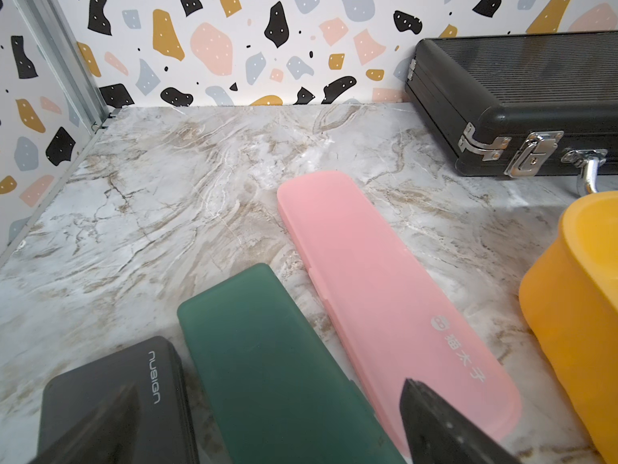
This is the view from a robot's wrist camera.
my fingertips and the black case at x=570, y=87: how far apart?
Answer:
approx 36.4 cm
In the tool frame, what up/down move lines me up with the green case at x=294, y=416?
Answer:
4.5 cm down
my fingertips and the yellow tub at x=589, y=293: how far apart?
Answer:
approx 16.3 cm
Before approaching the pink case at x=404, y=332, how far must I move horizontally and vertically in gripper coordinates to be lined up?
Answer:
8.6 cm right / 3.7 cm down
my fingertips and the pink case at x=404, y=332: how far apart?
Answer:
approx 11.5 cm
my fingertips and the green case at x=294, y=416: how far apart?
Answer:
approx 5.2 cm
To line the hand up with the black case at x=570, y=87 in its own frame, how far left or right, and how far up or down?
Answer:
27.4 cm right / 9.6 cm up
